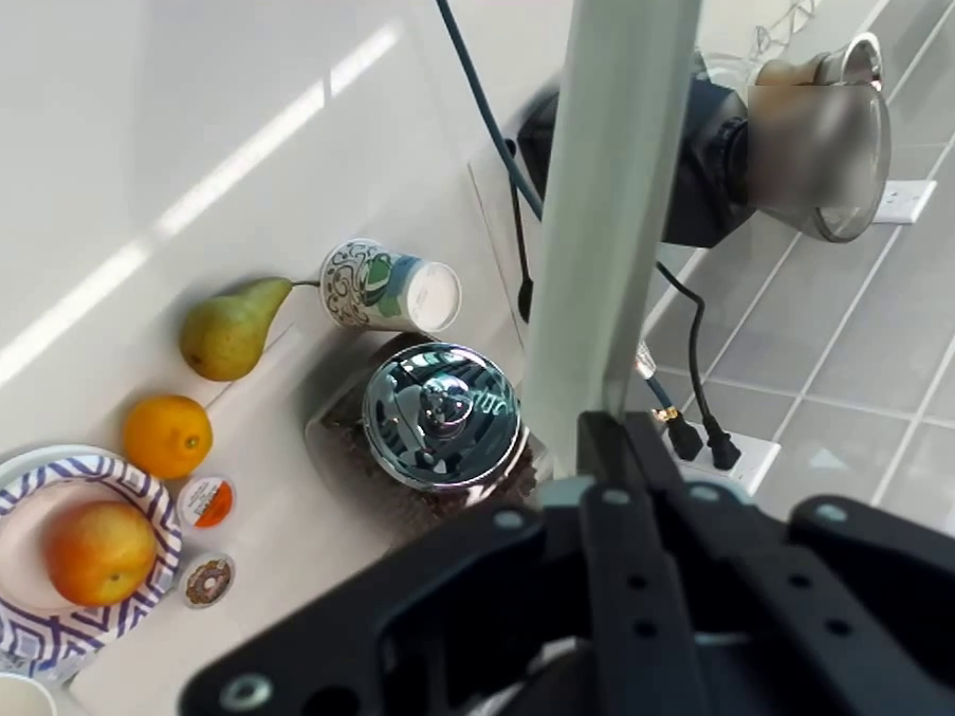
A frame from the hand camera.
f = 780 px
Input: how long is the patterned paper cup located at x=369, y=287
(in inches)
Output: 5.3 inches
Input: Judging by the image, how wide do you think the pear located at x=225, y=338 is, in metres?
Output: 0.062 metres
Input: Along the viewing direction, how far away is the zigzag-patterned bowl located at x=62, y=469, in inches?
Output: 22.0 inches
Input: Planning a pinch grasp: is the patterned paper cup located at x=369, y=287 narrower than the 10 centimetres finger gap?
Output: Yep
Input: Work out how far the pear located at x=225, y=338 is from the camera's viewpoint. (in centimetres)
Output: 60.2 centimetres
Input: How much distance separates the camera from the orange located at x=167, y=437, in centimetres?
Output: 59.0 centimetres
